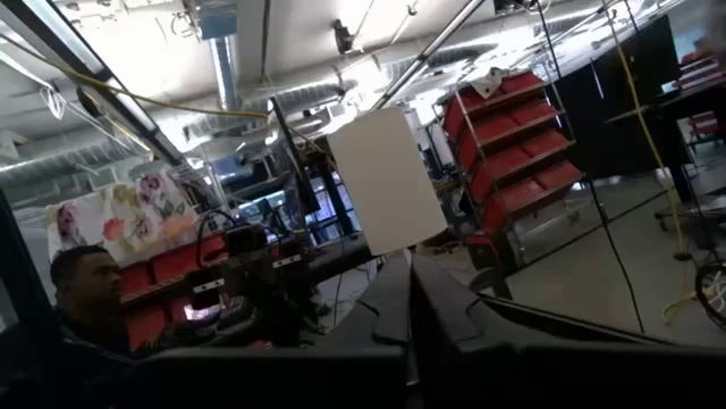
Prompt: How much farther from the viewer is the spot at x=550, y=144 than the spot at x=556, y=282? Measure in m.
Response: 0.89 meters

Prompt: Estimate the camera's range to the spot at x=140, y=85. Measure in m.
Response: 3.60 meters

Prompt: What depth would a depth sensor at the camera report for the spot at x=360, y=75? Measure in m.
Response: 5.06 meters

